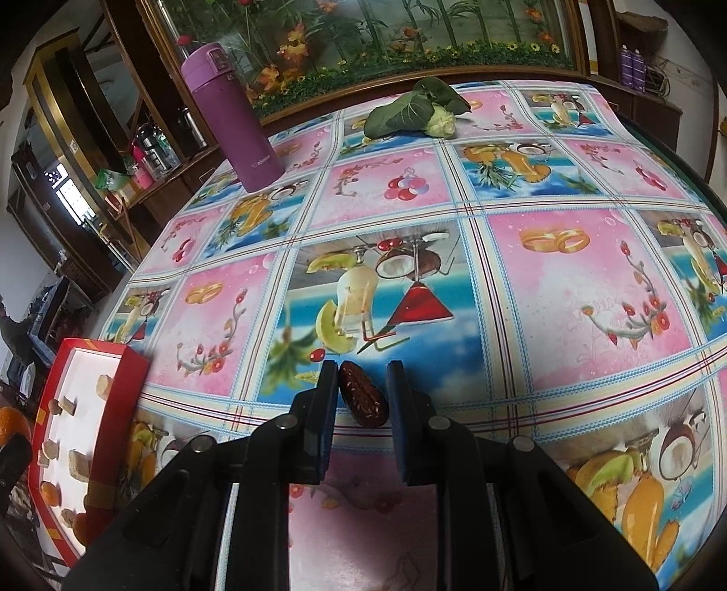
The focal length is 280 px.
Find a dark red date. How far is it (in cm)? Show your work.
Location: (364, 400)
Opposite edges: (345, 404), (375, 385)
Size in the image = sqrt((375 - 345)^2 + (404 - 385)^2) = 36 px
Physical size: about 1.6 cm
Depth = focal length * physical size / size in the image = 280 * 1.6 / 36 = 12.4 cm
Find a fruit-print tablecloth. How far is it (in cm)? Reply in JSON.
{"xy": [568, 296], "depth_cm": 12.4}
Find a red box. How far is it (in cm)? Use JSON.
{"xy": [132, 368], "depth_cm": 17.6}
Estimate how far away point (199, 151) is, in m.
1.211
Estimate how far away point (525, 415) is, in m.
0.099
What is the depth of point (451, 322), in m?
0.140
